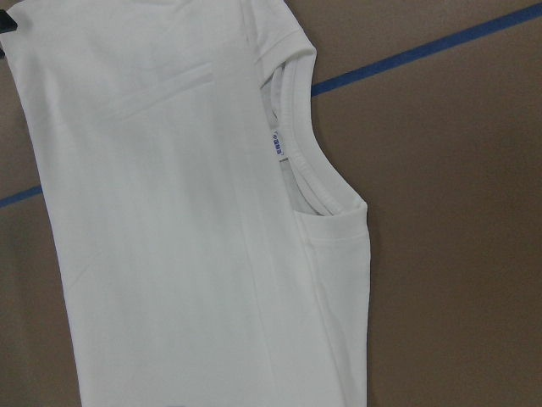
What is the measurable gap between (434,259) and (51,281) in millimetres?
415

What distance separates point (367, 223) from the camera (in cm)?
33.0

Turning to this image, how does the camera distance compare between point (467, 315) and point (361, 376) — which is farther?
point (361, 376)

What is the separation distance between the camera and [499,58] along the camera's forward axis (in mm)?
300

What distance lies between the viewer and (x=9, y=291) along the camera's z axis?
47.9 cm

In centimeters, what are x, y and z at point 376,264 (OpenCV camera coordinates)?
(8.7, 5.2, 32.6)

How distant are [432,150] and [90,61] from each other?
1.239 feet

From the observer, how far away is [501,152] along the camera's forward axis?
0.30 m

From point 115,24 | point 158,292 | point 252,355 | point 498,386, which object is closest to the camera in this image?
point 498,386

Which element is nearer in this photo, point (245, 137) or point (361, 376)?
point (361, 376)

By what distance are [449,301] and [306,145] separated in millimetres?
173

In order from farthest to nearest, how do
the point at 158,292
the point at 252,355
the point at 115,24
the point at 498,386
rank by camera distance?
the point at 115,24, the point at 158,292, the point at 252,355, the point at 498,386

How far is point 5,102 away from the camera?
49.3cm

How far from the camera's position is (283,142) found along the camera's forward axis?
357 millimetres

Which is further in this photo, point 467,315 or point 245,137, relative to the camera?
point 245,137

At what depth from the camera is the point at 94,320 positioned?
16.87 inches

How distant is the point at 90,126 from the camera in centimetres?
43.0

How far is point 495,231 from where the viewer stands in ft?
0.98

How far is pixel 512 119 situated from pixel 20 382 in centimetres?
58.4

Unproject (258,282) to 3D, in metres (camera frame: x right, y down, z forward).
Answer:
(-0.012, 0.074, 0.360)

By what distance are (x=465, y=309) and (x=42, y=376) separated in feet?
1.51

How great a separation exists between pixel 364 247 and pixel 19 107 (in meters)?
0.45

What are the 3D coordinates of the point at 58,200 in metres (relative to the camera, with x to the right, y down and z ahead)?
(-0.242, -0.002, 0.443)
